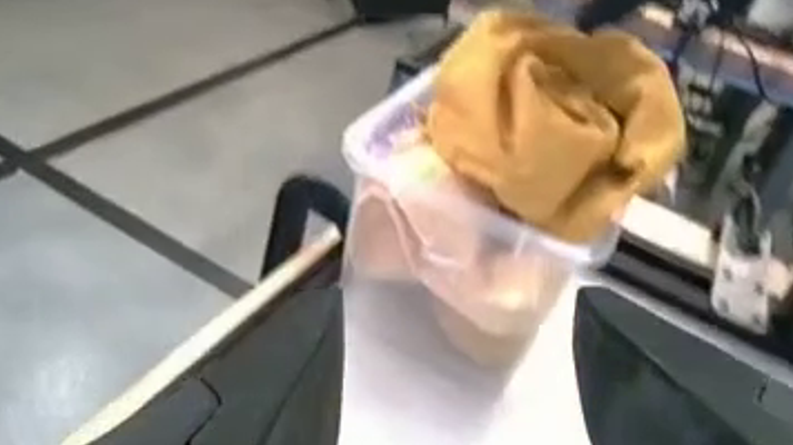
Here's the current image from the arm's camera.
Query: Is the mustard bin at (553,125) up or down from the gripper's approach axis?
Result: down
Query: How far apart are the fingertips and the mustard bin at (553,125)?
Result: 35.4 centimeters
